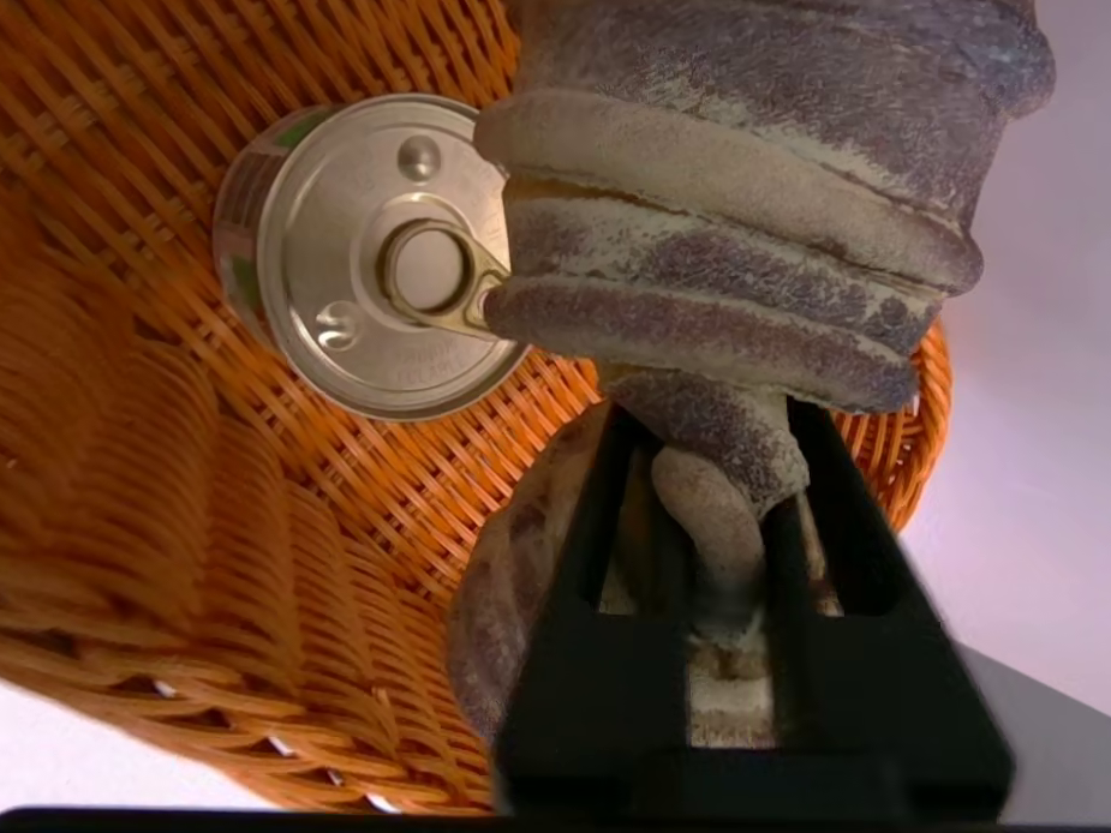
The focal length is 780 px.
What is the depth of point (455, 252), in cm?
16.7
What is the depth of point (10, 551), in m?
0.095
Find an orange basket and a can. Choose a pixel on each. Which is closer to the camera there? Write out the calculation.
Orange basket: at (171, 540), depth ≈ 12.4 cm
Can: at (358, 222), depth ≈ 15.0 cm
Depths: 12.4 < 15.0
Closer to the camera: orange basket
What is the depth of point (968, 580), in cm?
36.8
